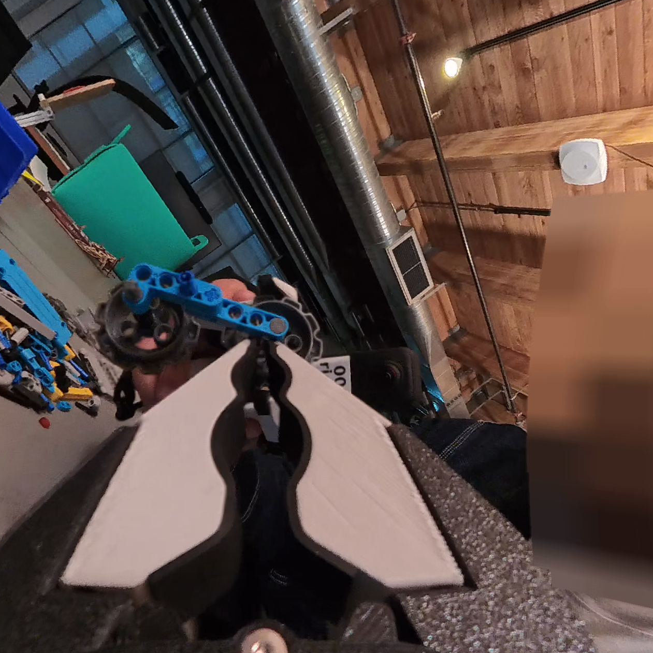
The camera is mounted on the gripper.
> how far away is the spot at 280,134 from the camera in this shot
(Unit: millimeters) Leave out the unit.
5303
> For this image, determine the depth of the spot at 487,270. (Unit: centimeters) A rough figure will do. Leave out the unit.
451
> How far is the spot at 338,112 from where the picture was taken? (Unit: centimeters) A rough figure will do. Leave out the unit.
370
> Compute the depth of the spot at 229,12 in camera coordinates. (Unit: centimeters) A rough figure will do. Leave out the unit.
474
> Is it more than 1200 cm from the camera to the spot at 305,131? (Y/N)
N
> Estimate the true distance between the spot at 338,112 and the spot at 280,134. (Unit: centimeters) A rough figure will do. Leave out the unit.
181
